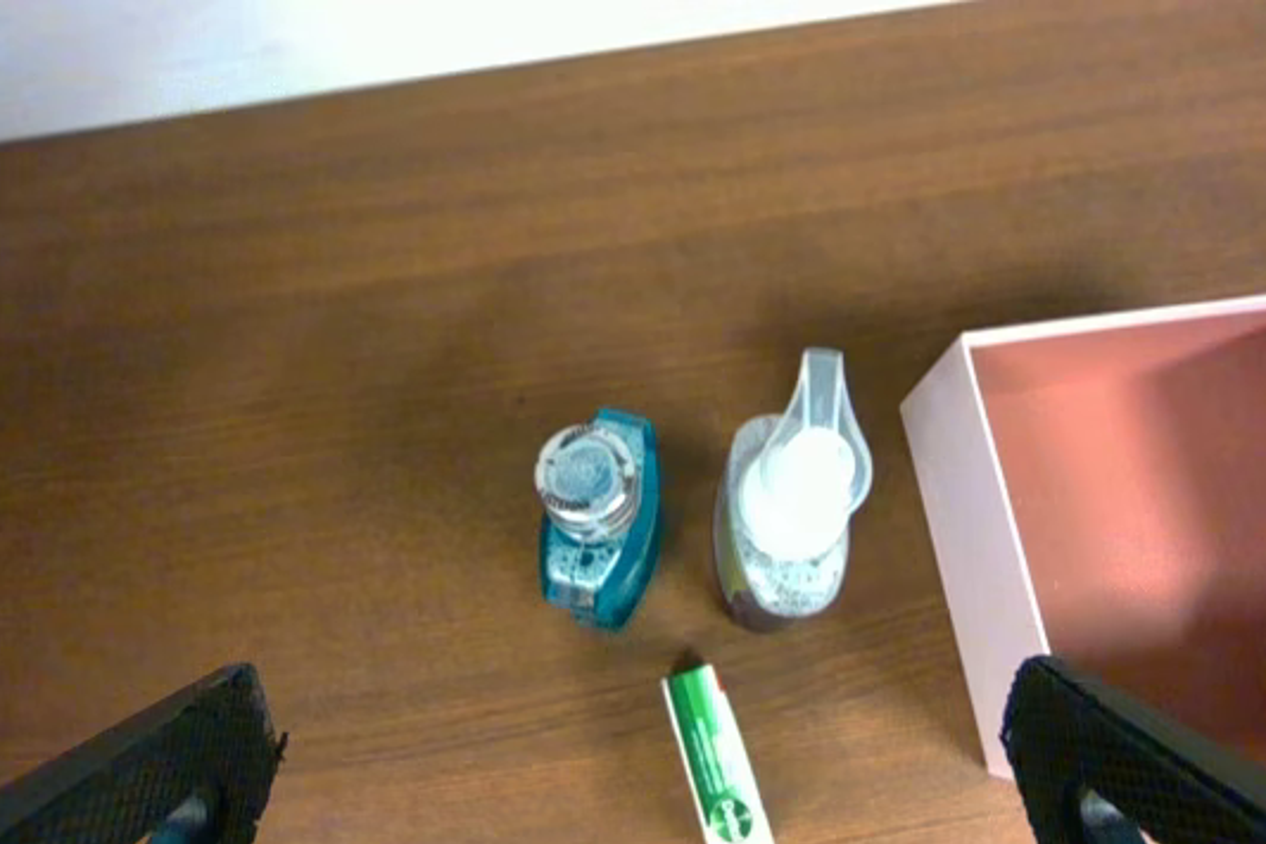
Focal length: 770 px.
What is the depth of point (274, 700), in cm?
39.0
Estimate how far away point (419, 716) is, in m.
0.385
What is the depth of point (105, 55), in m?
0.461
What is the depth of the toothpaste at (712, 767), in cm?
32.1
